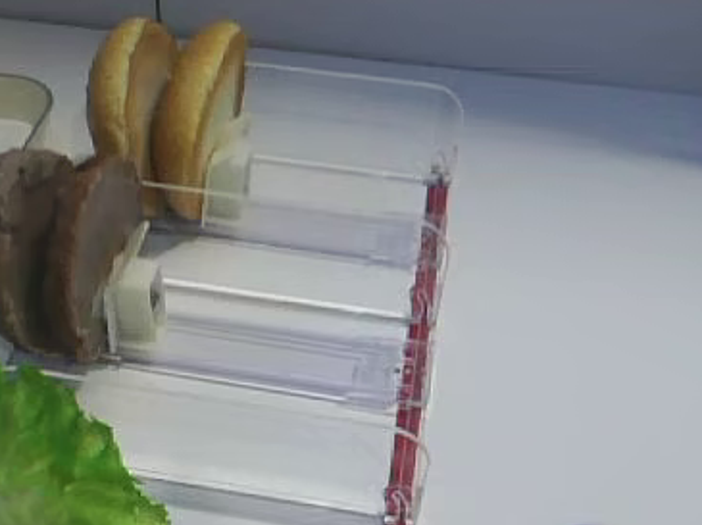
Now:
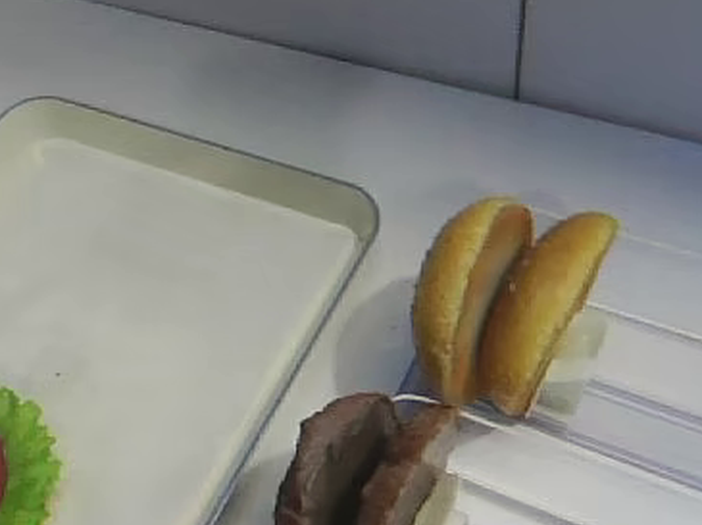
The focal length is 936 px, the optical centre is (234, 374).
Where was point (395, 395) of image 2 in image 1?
hidden
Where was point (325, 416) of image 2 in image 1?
[14, 152]
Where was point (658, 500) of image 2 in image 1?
[319, 270]
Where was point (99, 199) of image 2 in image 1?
out of view
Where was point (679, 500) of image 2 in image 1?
[335, 268]
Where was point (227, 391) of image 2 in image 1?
out of view
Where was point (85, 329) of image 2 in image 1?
out of view
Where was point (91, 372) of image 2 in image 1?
out of view
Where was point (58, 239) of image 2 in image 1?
out of view
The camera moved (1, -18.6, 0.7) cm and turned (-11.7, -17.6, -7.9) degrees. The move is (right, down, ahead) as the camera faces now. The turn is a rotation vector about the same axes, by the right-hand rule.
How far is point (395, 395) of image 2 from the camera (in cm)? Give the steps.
Match in image 1: hidden, so can't triangulate
Depth: about 46.6 cm
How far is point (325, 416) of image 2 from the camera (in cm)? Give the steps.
Match in image 1: (14, 152)
Lens distortion: small
With the camera's turn undone = (14, 152) rotated by (11.7, 17.6, 7.9) degrees = (348, -67)
Disparity in y = -67 - 416 = -483 px
Pixels from centre = -67 - 374 = -441 px
Depth = (focal length * move down - pixels from centre * move ahead) / disparity = (936 * (-18.6) - (-441) * 0.7) / (-483) = (-17409.6 - (-308.7)) / (-483) = -17100.9 / (-483) = 35.4 cm
